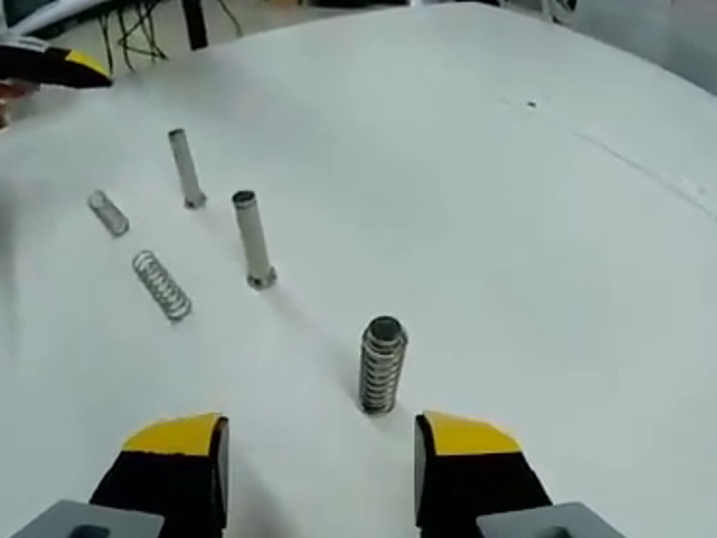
I'm checking: the surface at (x=286, y=400) further than 5 in from the camera?
a) No
b) Yes
Answer: b
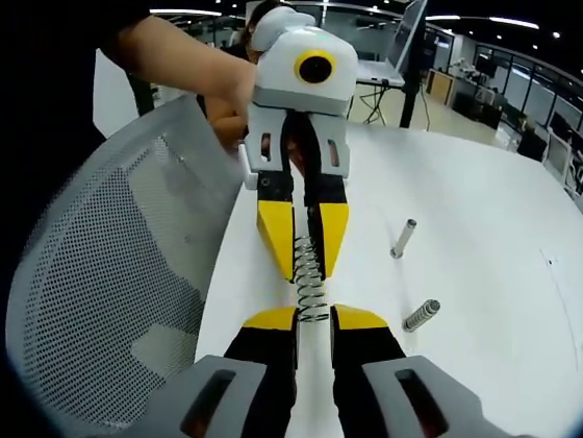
I'm checking: the surface at (x=350, y=195) further than 6 in from the camera?
a) Yes
b) No
Answer: a
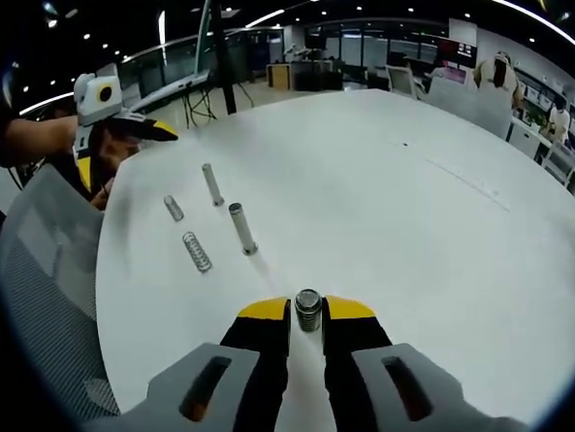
I'm checking: the surface at (x=308, y=130) further than 8 in from the camera?
a) Yes
b) No
Answer: a
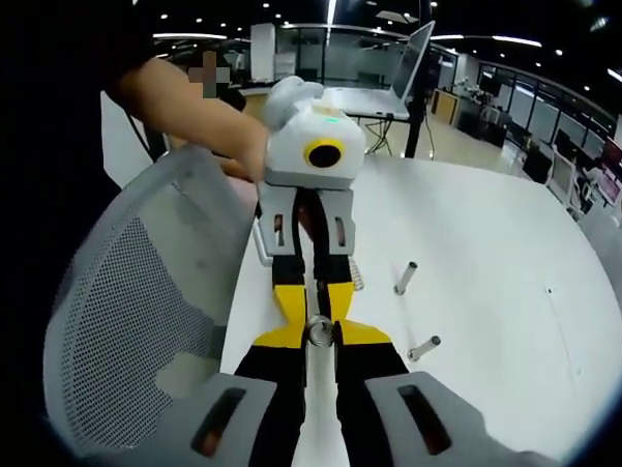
I'm checking: the surface at (x=338, y=73) further than 300 in from the camera?
a) No
b) Yes
Answer: a
